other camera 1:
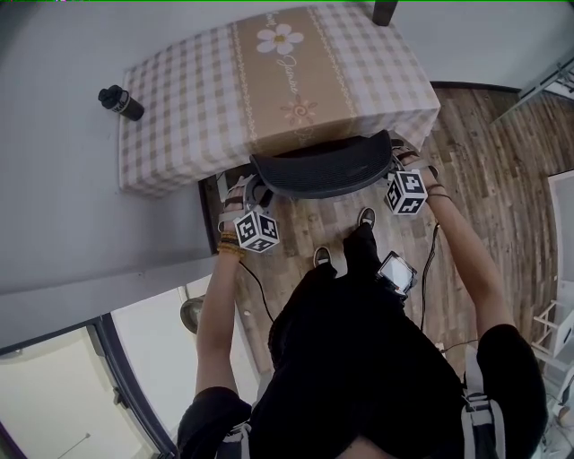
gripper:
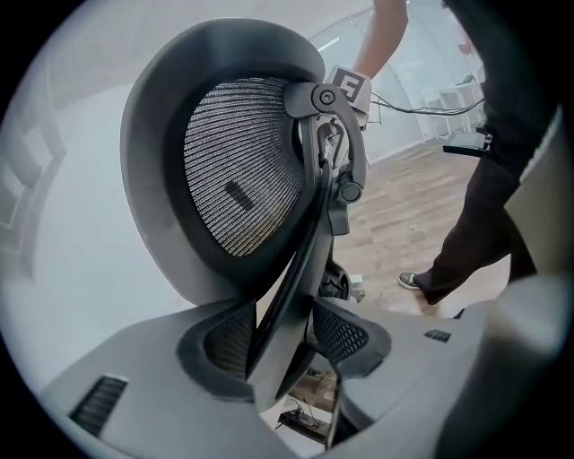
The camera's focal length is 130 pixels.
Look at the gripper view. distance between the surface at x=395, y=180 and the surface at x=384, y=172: 1.2 feet.
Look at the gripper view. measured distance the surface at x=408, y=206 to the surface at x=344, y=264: 2.9 feet.
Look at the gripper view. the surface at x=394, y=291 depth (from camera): 2.5 feet.
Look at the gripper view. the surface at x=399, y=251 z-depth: 3.0 feet.
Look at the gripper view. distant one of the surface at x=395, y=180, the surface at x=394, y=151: The surface at x=394, y=151.
